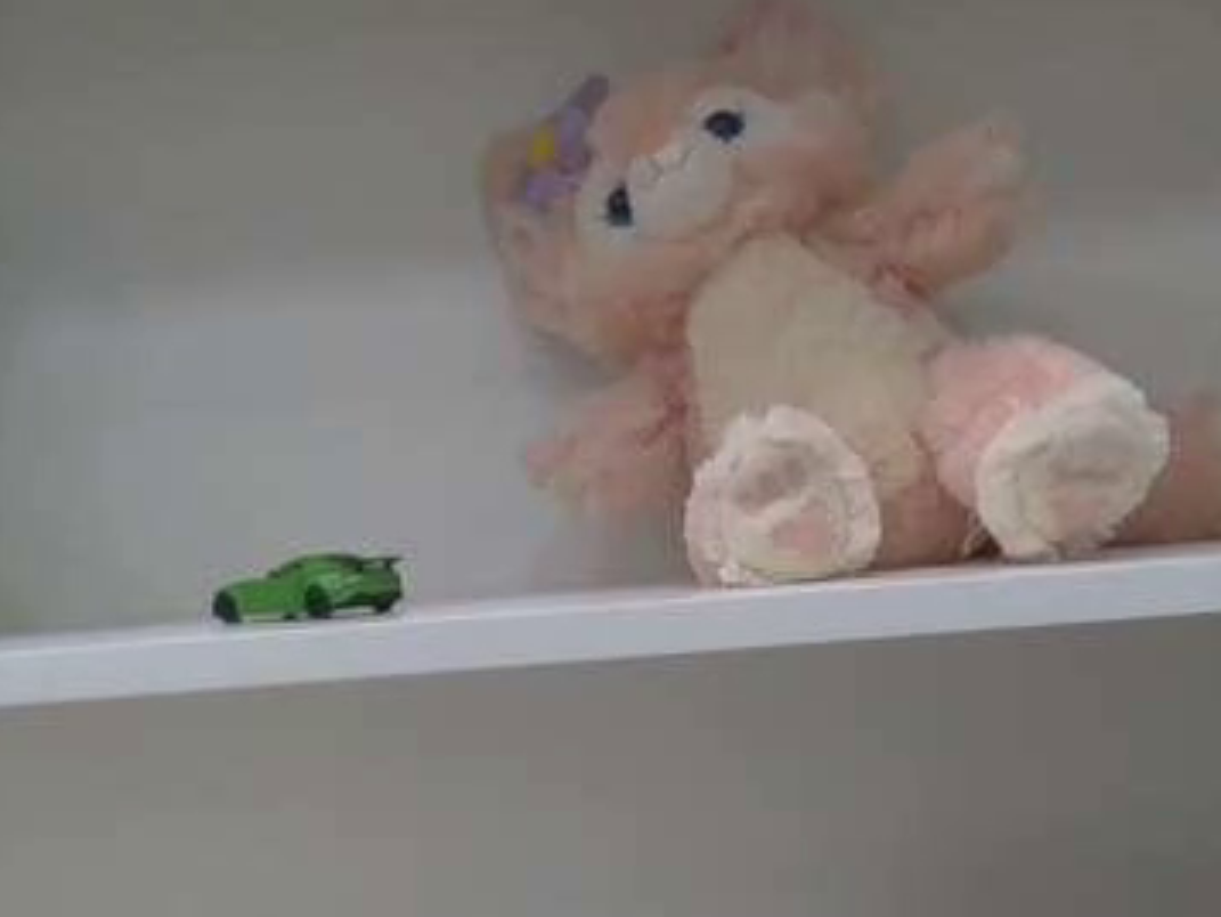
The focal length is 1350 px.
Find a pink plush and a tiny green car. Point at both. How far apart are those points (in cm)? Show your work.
Pink plush: at (795, 340), depth ≈ 56.0 cm
Tiny green car: at (309, 586), depth ≈ 51.2 cm
Offset across the image ≈ 21.6 cm
Depth offset = 56.0 - 51.2 = 4.8 cm
Straight-line distance = √(offset across the image² + depth offset²) = √(21.6² + 4.8²) = 22.1 cm
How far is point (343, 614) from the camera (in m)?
0.517
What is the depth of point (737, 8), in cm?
65.7
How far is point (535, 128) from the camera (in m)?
0.638
